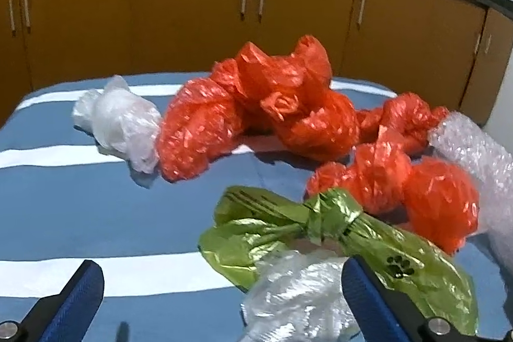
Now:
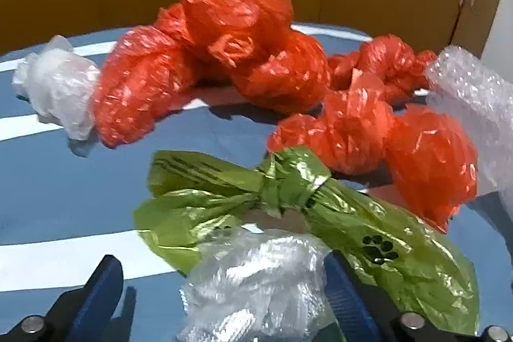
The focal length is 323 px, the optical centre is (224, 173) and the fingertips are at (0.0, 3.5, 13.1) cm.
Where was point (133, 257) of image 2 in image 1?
[196, 273]
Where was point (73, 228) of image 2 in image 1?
[143, 248]
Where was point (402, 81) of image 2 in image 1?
[418, 134]
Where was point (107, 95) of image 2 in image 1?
[170, 136]
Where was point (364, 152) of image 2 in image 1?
[387, 195]
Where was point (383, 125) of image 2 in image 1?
[402, 173]
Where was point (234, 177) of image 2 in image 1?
[287, 210]
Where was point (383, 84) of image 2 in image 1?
[402, 137]
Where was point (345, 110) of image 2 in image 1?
[372, 160]
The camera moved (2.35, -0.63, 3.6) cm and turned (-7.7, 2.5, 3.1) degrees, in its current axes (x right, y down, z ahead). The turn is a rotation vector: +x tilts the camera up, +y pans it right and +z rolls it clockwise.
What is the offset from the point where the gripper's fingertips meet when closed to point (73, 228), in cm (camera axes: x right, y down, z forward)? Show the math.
Match in image 1: (143, 248)
Lens distortion: too large to triangulate
Estimated depth ≈ 15.7 cm
Right of the camera ≈ -8.1 cm
Down from the camera ≈ 3.0 cm
Offset = (right, down, depth) - fingertips = (-8.1, 3.0, 15.7) - (0.0, 3.5, 13.1) = (-8.1, -0.5, 2.6) cm
Between the fingers? no
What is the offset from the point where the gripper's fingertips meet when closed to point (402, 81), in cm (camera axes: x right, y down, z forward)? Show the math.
Match in image 1: (418, 134)
Lens distortion: too large to triangulate
Estimated depth ≈ 23.9 cm
Right of the camera ≈ 15.3 cm
Down from the camera ≈ -7.9 cm
Offset = (right, down, depth) - fingertips = (15.3, -7.9, 23.9) - (0.0, 3.5, 13.1) = (15.3, -11.4, 10.8) cm
Between the fingers? no
